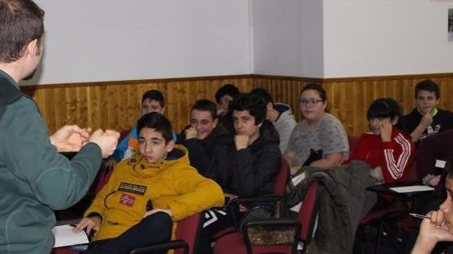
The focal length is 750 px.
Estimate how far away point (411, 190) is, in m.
4.684
